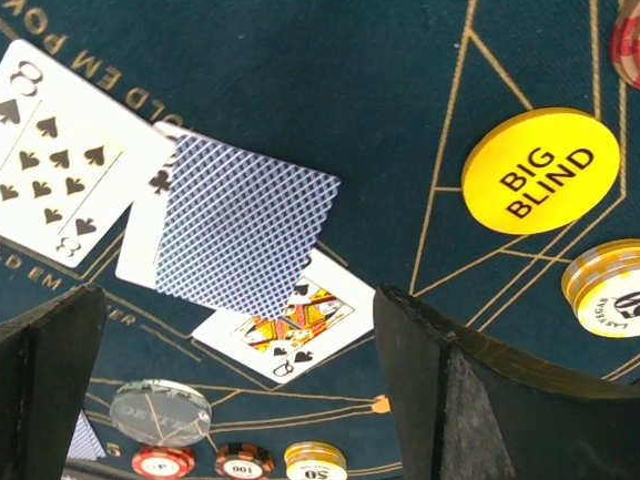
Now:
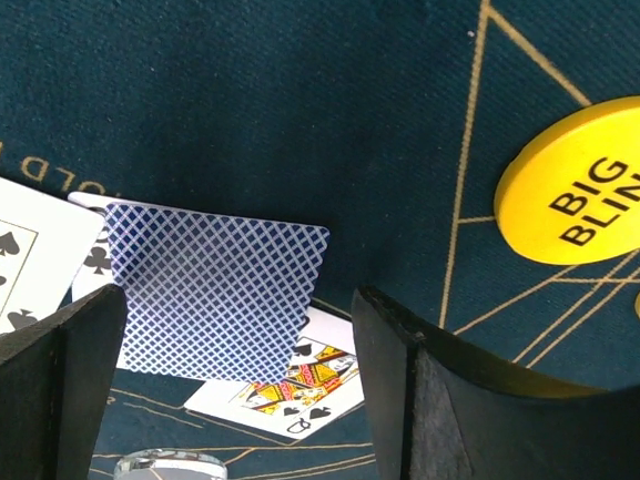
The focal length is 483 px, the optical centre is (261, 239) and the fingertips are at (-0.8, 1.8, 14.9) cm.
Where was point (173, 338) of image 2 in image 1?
[200, 263]
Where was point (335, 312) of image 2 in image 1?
[333, 257]
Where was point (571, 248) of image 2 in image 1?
[514, 219]
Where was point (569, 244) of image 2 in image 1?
[512, 215]
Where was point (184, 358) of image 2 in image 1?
[204, 284]
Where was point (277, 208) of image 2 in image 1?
[305, 157]
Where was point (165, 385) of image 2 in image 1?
[181, 310]
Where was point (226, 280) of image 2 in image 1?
[254, 213]
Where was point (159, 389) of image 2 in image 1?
[175, 314]
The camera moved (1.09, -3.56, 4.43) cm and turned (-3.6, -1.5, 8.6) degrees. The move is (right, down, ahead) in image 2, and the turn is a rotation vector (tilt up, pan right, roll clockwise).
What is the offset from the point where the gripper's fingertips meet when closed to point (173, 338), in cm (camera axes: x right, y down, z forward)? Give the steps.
In image 1: (200, 263)
Lens distortion: small
With the camera's turn undone = (200, 263) rotated by (3.6, 1.5, -8.6) degrees = (215, 241)
Parallax in y = 241 - 338 = -97 px
Pixels from centre = 241 - 239 = 2 px
Depth = (focal length × move down - pixels from centre × move ahead) / parallax = (483 × (-3.56) - 2 × 4.43) / (-97) = (-1719.48 - 8.86) / (-97) = -1728.34 / (-97) = 17.8 cm
Right of the camera = (x - centre x) × depth / focal length = (173 - 261) × 17.8 / 483 = -3.2 cm
Down from the camera = (y - centre y) × depth / focal length = (338 - 239) × 17.8 / 483 = 3.6 cm
From the fingertips = (right, down, depth) - fingertips = (-3.2, 3.6, 17.8) - (-0.8, 1.8, 14.9) = (-2.4, 1.8, 2.9) cm
Between the fingers? no
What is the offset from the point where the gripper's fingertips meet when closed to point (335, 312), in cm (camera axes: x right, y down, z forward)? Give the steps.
In image 1: (333, 257)
Lens distortion: small
With the camera's turn undone = (333, 257) rotated by (3.6, 1.5, -8.6) degrees = (346, 215)
Parallax in y = 215 - 312 = -97 px
Pixels from centre = 215 - 239 = -24 px
Depth = (focal length × move down - pixels from centre × move ahead) / parallax = (483 × (-3.56) - (-24) × 4.43) / (-97) = (-1719.48 - (-106.32)) / (-97) = -1613.16 / (-97) = 16.6 cm
Right of the camera = (x - centre x) × depth / focal length = (335 - 261) × 16.6 / 483 = 2.5 cm
Down from the camera = (y - centre y) × depth / focal length = (312 - 239) × 16.6 / 483 = 2.5 cm
From the fingertips = (right, down, depth) - fingertips = (2.5, 2.5, 16.6) - (-0.8, 1.8, 14.9) = (3.3, 0.7, 1.7) cm
Between the fingers? maybe
